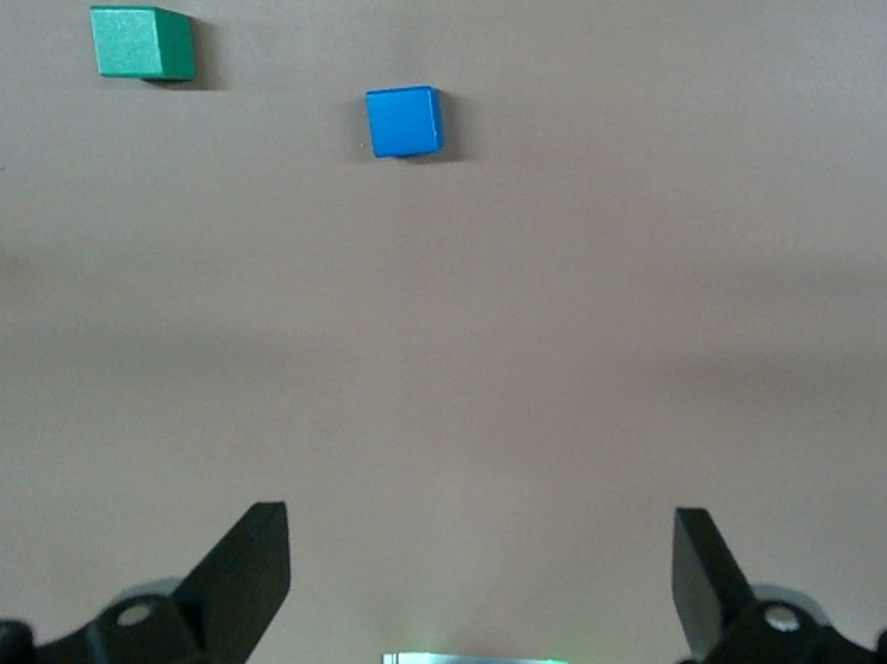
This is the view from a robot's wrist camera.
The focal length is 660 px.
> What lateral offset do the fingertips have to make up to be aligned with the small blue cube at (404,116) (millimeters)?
Probably 82 mm left.
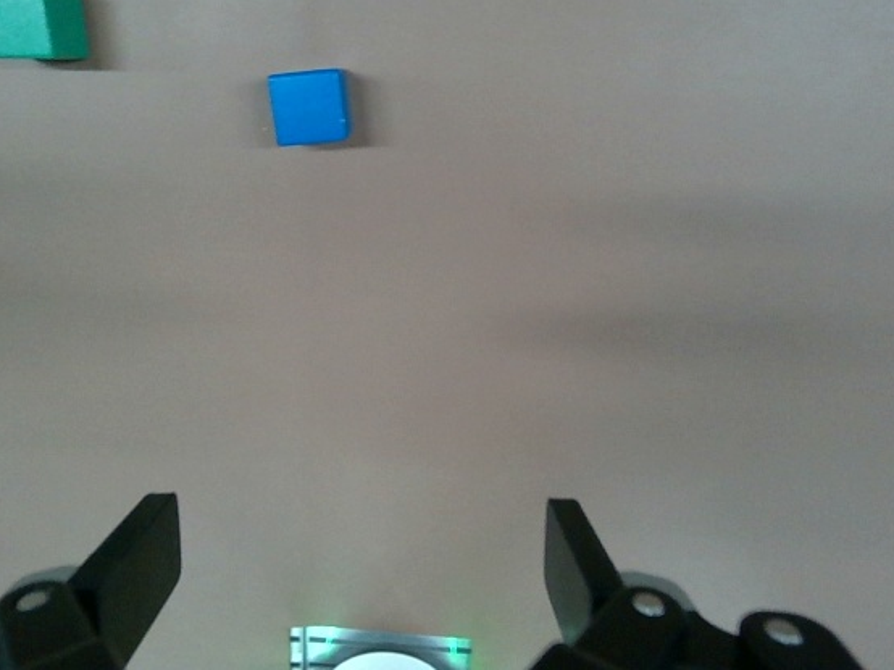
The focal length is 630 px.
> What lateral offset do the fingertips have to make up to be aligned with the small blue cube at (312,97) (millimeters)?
Probably 55 mm left.
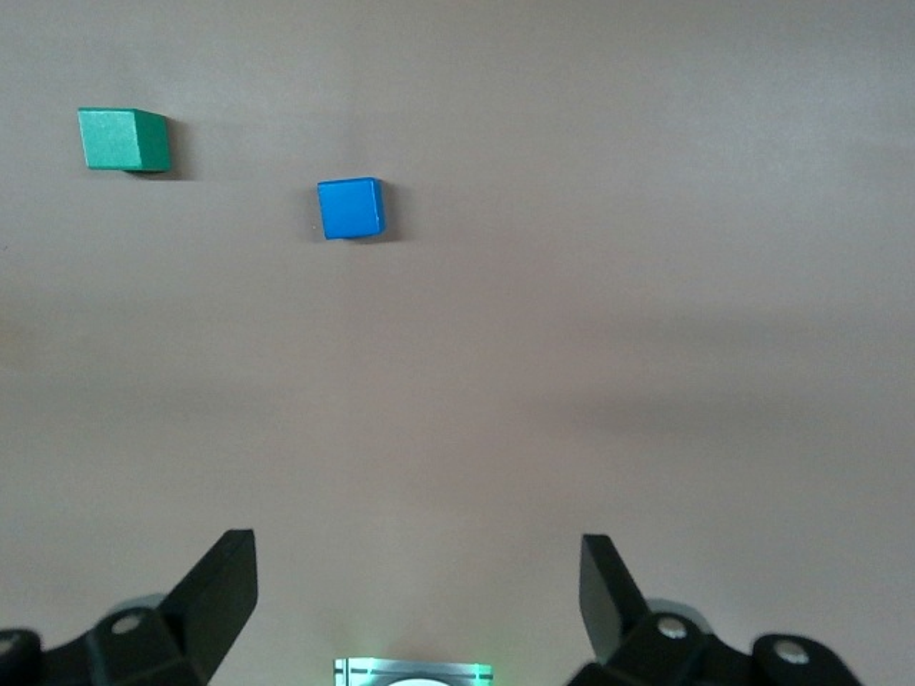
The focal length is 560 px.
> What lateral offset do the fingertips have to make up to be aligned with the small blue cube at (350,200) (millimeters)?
Probably 82 mm left.
